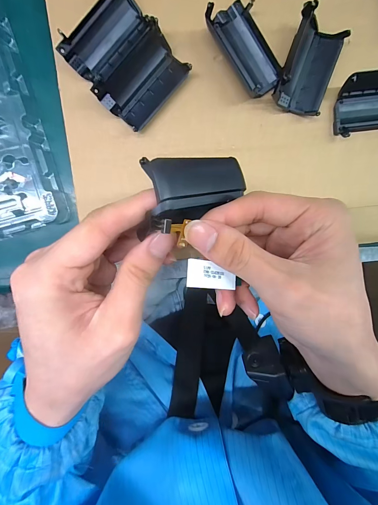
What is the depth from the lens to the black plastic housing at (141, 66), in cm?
21.8
